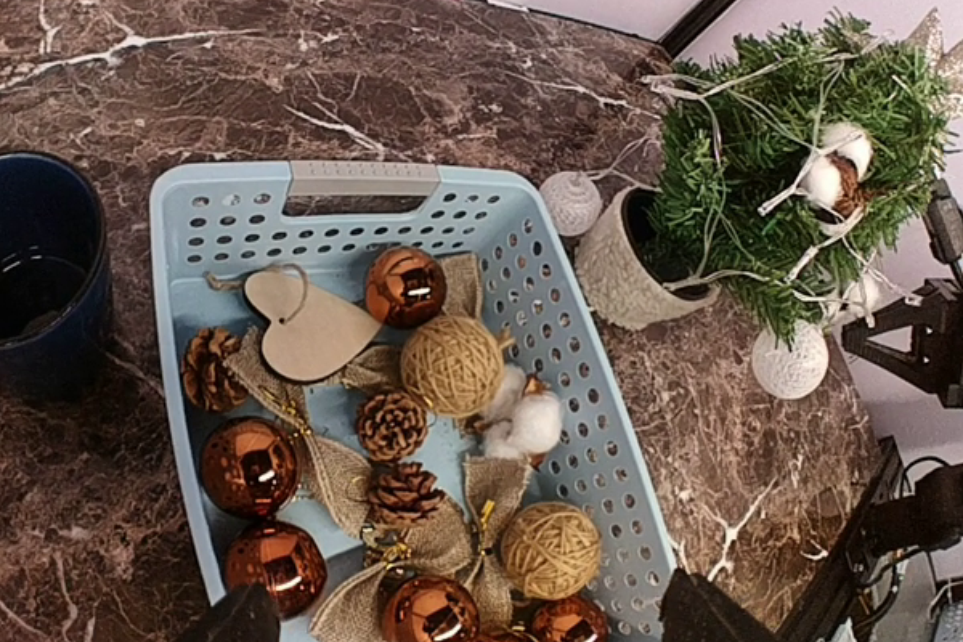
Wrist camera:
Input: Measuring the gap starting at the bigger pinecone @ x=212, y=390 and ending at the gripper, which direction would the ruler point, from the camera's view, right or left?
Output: right
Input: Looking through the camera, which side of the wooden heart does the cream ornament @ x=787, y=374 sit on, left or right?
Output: right
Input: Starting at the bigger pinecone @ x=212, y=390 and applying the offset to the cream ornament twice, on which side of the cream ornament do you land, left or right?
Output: right
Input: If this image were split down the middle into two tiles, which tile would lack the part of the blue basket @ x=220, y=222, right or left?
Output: right
